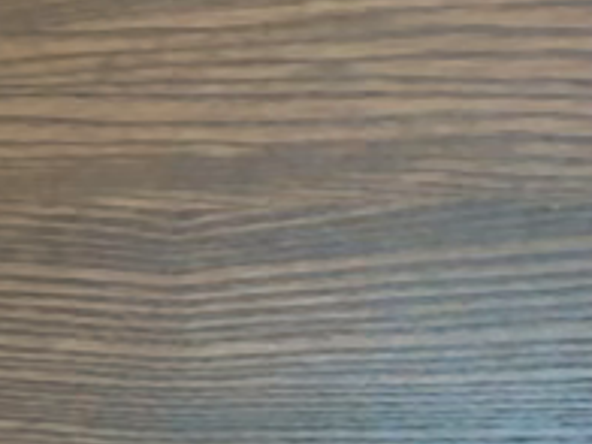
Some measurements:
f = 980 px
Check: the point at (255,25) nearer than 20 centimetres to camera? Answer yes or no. No.
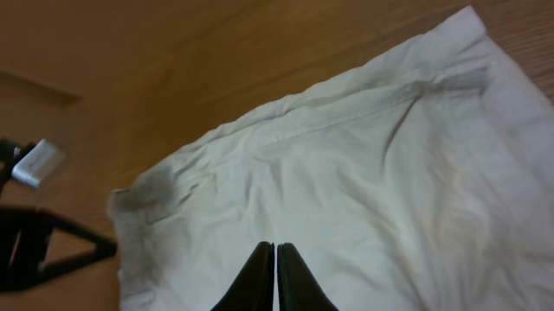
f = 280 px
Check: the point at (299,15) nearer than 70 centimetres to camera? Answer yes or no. Yes.
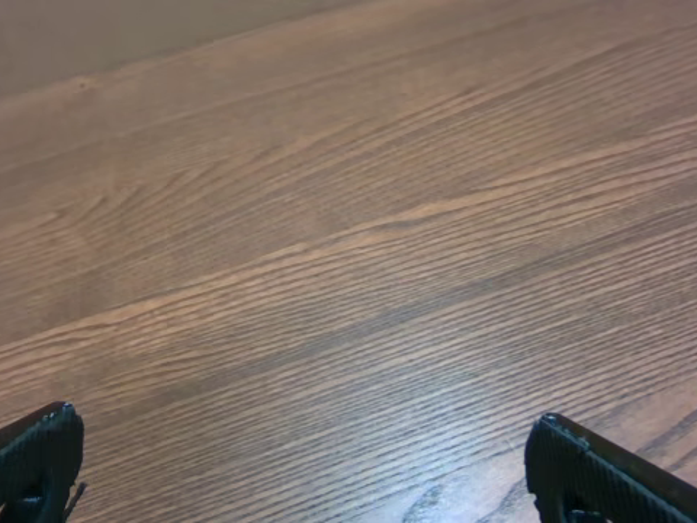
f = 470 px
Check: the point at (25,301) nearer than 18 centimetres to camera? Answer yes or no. No.
